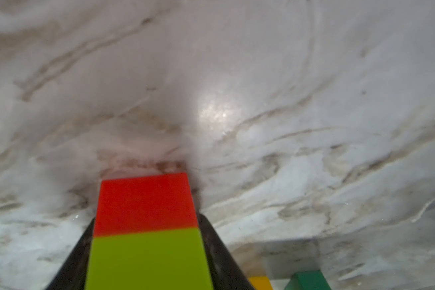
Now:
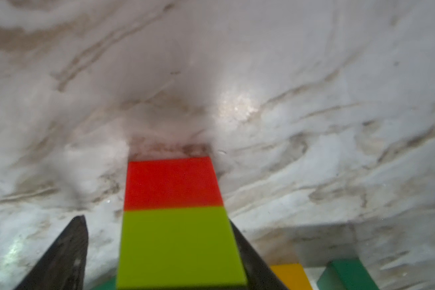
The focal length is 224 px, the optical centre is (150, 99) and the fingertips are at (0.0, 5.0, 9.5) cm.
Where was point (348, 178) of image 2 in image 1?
[314, 197]
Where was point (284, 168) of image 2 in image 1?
[256, 187]
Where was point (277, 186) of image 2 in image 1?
[249, 204]
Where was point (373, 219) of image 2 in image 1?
[335, 234]
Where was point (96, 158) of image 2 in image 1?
[63, 173]
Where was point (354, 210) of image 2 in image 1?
[319, 226]
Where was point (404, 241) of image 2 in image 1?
[361, 255]
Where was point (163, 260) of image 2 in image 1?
[130, 287]
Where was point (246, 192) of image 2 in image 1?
[218, 208]
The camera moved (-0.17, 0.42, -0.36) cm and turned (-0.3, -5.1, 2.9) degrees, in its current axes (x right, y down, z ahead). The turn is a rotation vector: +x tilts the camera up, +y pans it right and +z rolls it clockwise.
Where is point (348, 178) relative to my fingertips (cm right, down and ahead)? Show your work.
Match in image 1: (314, 197)
Lens distortion: small
Corrected for the turn = (314, 197) rotated by (0.3, 5.1, -2.9) degrees = (352, 193)
Parallax in y = 193 − 178 = 15 px
Pixels from centre = 193 − 99 = 94 px
Depth = (focal length × move down − pixels from centre × move ahead) ÷ parallax = (224 × 0.42 − 94 × (-0.36)) ÷ 15 = (94.08 − (-33.84)) ÷ 15 = 127.92 ÷ 15 = 8.5 cm
Right of the camera ≈ 7.5 cm
Down from the camera ≈ 2.8 cm
From the fingertips = (right, down, depth) − fingertips = (7.5, 2.8, 8.5) − (0.0, 5.0, 9.5) = (7.5, -2.2, -1.0) cm
Between the fingers? no
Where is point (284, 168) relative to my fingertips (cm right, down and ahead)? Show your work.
Match in image 1: (256, 187)
Lens distortion: small, but non-square pixels can throw off triangulation
Depth ≈ 8.8 cm
Right of the camera ≈ 5.3 cm
Down from the camera ≈ 2.5 cm
From the fingertips = (right, down, depth) − fingertips = (5.3, 2.5, 8.8) − (0.0, 5.0, 9.5) = (5.3, -2.5, -0.7) cm
Between the fingers? no
